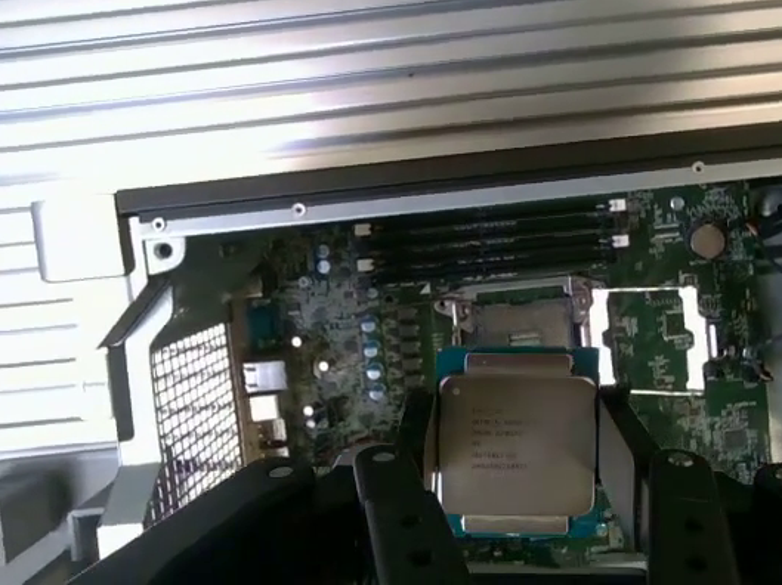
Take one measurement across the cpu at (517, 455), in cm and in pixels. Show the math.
Actual span ≈ 4.9 cm
Opposite edges: (516, 534), (519, 352)
Span in the image = √((519 - 516)² + (534 - 352)²) = 182 px
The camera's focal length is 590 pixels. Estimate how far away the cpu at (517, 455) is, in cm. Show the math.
Distance = focal length × actual span / span in the image = 590 × 4.9 / 182 = 15.9 cm
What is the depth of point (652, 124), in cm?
36.8
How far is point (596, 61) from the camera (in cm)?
36.8
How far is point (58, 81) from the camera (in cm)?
37.6
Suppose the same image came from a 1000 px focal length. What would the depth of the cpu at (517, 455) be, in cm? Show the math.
Distance = focal length × actual span / span in the image = 1000 × 4.9 / 182 = 26.9 cm
